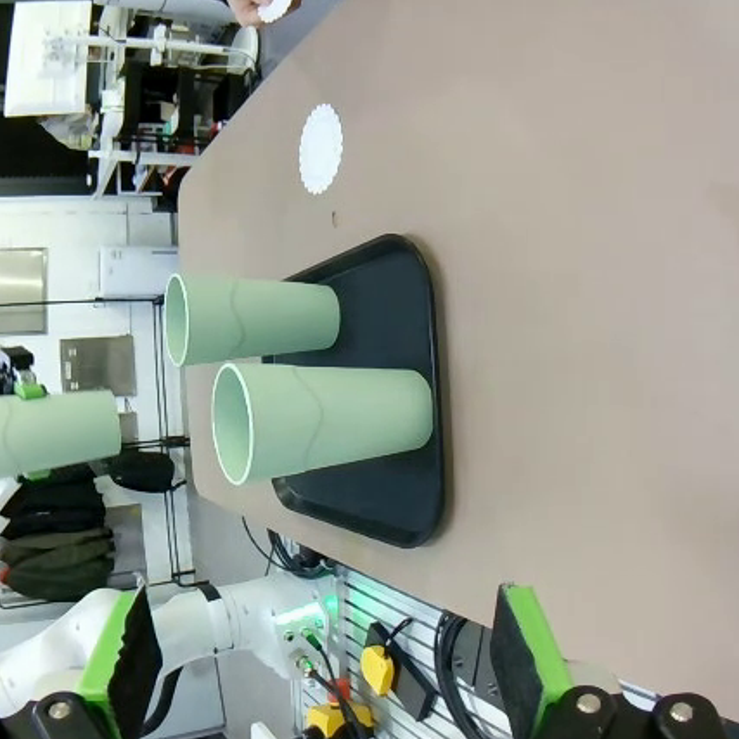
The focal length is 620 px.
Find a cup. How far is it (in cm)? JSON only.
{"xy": [282, 417], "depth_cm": 41.6}
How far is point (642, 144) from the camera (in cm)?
28.8
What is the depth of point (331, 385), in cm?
44.5
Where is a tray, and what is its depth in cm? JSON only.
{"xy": [386, 499], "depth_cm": 55.8}
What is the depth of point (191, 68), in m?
2.826
